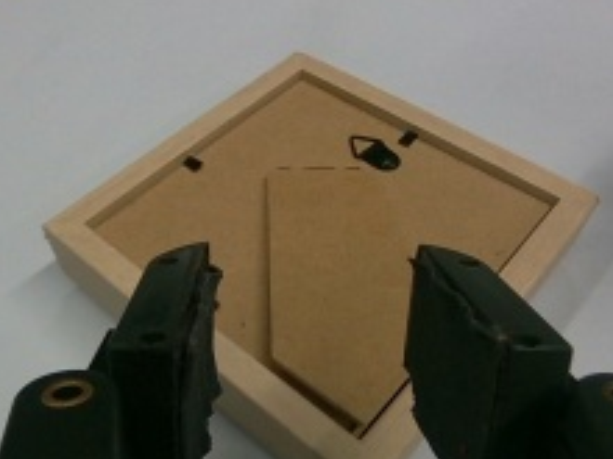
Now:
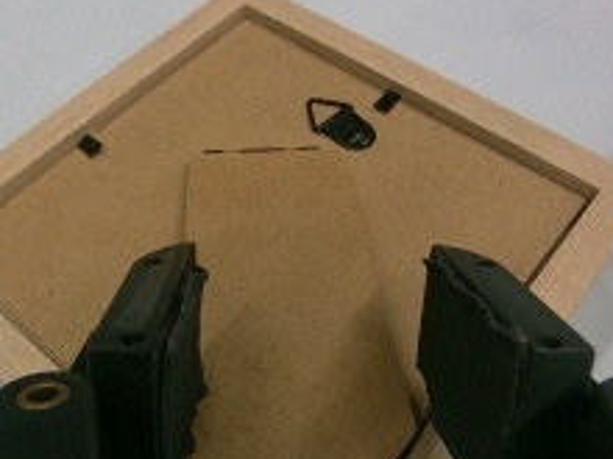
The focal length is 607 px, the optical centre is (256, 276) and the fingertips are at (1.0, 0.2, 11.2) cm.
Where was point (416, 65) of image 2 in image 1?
[428, 113]
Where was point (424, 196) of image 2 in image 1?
[436, 202]
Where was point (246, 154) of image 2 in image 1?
[308, 170]
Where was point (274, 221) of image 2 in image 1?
[331, 214]
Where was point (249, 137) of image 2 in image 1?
[309, 160]
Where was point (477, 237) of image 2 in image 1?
[473, 230]
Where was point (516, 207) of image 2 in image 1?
[501, 211]
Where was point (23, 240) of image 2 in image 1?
[150, 225]
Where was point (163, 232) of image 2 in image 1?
[250, 221]
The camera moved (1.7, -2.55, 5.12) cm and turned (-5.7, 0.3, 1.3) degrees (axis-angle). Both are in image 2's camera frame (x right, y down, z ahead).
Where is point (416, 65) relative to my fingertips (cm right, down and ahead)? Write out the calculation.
Match in image 1: (428, 113)
Lens distortion: small, but the point shifts too little to triangulate reliably
Depth ≈ 15.0 cm
Right of the camera = (x − centre x) × depth ÷ focal length = (416 − 256) × 15.0 ÷ 607 = 4.0 cm
Down from the camera = (y − centre y) × depth ÷ focal length = (65 − 276) × 15.0 ÷ 607 = -5.2 cm
Offset = (right, down, depth) − fingertips = (4.0, -5.2, 15.0) − (1.0, 0.2, 11.2) = (3.0, -5.4, 3.8) cm
Between the fingers? no
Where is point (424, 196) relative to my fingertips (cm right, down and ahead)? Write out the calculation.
Match in image 1: (436, 202)
Lens distortion: small
With the camera's turn undone = (436, 202) rotated by (5.7, -0.3, -1.3) degrees = (433, 136)
Parallax in y = 136 − 196 = -60 px
Pixels from centre = 136 − 276 = -140 px
Depth = (focal length × move down − pixels from centre × move ahead) ÷ parallax = (607 × (-2.55) − (-140) × 5.12) ÷ (-60) = (-1547.85 − (-716.8)) ÷ (-60) = -831.05 ÷ (-60) = 13.9 cm
Right of the camera = (x − centre x) × depth ÷ focal length = (424 − 256) × 13.9 ÷ 607 = 3.8 cm
Down from the camera = (y − centre y) × depth ÷ focal length = (196 − 276) × 13.9 ÷ 607 = -1.8 cm
Offset = (right, down, depth) − fingertips = (3.8, -1.8, 13.9) − (1.0, 0.2, 11.2) = (2.8, -2.0, 2.7) cm
Between the fingers? no
